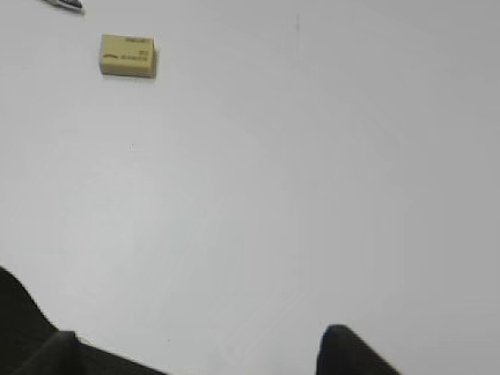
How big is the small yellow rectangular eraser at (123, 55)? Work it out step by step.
Actual span ≈ 3.2 cm
Edge pixels: (99, 53), (154, 58)
Span in pixels = √((154 − 99)² + (58 − 53)²) = 55 px
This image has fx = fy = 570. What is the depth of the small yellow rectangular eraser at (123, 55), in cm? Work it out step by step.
Distance = focal length × actual span ÷ span in pixels = 570 × 3.2 ÷ 55 = 33.2 cm
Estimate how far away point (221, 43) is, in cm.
35.7
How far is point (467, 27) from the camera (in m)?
0.365
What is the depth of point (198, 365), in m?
0.300
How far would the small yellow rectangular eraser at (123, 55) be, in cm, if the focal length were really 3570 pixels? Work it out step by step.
Distance = focal length × actual span ÷ span in pixels = 3570 × 3.2 ÷ 55 = 207.7 cm
